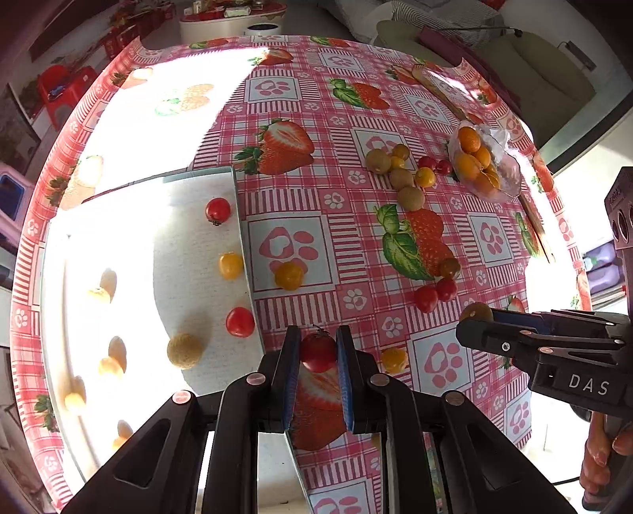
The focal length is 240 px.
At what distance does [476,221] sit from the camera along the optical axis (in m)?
0.256

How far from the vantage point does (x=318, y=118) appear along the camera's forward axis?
0.255 m

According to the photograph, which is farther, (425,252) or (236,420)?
(425,252)

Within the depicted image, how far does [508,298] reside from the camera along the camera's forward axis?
0.233 m

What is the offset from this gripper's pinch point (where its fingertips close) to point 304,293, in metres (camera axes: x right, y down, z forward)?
(-0.011, -0.016, 0.061)

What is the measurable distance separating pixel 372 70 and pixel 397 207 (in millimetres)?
312

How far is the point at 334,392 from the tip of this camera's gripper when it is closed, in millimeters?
76

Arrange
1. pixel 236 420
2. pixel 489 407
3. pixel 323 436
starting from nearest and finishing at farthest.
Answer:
1. pixel 236 420
2. pixel 323 436
3. pixel 489 407

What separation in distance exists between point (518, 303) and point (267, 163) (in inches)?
13.49

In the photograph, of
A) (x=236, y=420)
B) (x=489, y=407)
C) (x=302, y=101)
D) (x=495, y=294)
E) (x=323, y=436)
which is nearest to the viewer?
(x=236, y=420)

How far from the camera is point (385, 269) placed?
21.1 centimetres

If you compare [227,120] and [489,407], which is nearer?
[489,407]

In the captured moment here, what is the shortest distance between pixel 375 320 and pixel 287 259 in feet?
0.290

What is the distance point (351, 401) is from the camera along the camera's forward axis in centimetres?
7.4

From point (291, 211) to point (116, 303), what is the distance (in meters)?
0.177

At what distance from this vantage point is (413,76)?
35.2 centimetres

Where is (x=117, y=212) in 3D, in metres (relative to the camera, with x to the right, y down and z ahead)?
(-0.187, -0.053, 0.166)

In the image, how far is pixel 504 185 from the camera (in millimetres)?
271

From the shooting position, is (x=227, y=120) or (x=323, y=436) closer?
(x=323, y=436)

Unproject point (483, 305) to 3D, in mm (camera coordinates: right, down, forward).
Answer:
(111, 24, 138)

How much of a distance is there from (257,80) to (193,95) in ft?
0.303

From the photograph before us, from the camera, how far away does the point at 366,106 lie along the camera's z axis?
0.280 m

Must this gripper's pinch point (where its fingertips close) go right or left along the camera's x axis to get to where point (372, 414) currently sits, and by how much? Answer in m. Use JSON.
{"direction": "right", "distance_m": 0.018}

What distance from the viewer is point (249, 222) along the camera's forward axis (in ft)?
0.661

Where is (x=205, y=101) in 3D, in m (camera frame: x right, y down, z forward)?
(-0.149, -0.221, 0.238)

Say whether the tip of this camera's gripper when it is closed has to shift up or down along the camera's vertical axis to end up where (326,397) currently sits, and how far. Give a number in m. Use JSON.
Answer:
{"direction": "down", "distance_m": 0.064}

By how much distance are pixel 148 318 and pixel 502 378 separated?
360 millimetres
